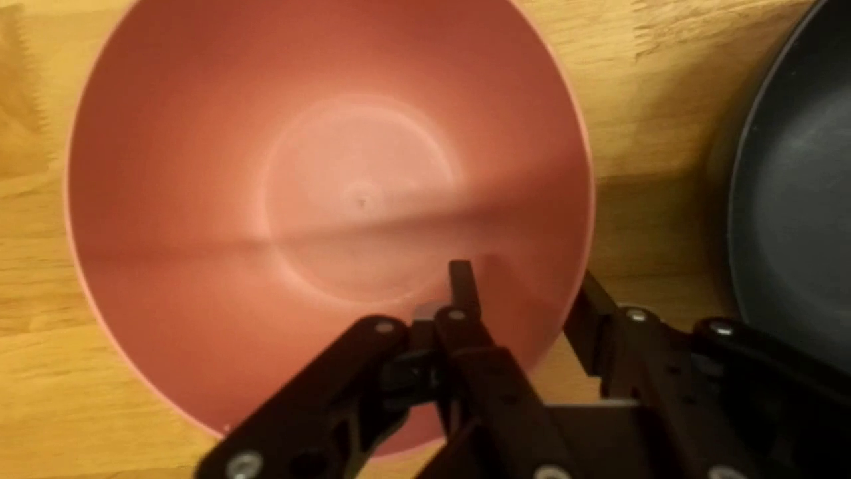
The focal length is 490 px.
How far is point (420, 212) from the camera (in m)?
0.206
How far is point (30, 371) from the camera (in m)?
0.249
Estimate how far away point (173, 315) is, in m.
0.165
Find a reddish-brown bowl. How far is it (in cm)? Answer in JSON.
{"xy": [329, 144], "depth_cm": 20.4}
